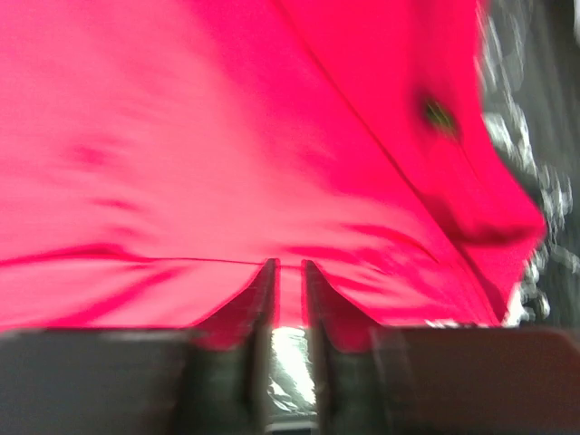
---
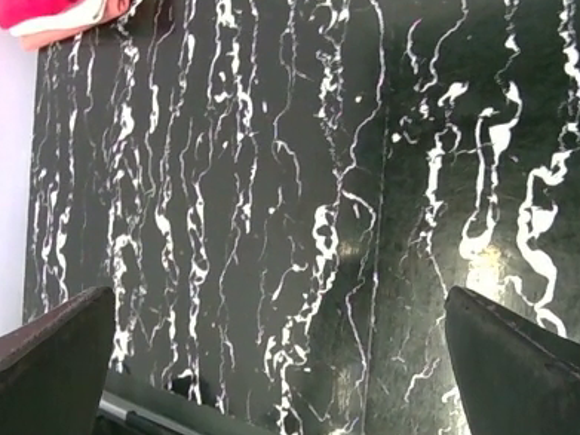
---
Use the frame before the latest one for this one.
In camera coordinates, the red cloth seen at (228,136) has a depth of one hundred ninety-eight millimetres.
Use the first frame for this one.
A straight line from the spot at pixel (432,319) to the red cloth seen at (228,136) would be one hundred seventy-six millimetres long.
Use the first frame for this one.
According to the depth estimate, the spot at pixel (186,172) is two hundred fifteen millimetres from the camera.
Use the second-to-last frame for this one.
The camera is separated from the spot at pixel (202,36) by one hundred seventy-four millimetres.
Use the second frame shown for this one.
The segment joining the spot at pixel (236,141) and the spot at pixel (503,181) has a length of two hundred sixty millimetres.
